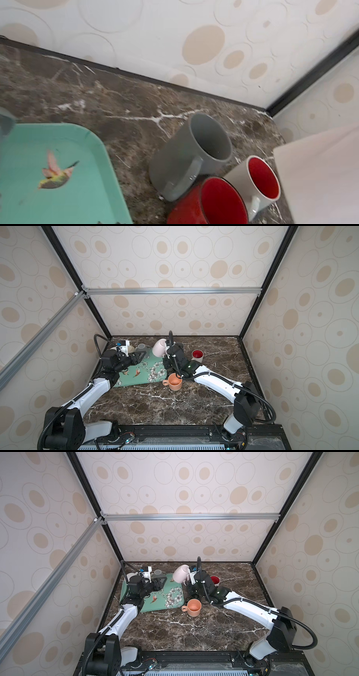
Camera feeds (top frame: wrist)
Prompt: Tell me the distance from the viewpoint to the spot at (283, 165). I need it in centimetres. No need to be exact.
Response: 14 cm.

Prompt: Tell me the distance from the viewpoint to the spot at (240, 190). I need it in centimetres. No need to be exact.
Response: 44 cm.

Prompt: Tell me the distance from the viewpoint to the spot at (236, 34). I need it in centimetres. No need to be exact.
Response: 61 cm.

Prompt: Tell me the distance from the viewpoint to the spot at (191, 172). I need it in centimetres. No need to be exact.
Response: 33 cm.

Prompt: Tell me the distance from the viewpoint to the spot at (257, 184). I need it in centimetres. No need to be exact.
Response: 49 cm.

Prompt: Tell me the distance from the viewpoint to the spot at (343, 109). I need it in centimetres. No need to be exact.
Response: 76 cm.

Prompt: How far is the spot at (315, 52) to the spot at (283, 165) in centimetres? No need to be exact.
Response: 74 cm.

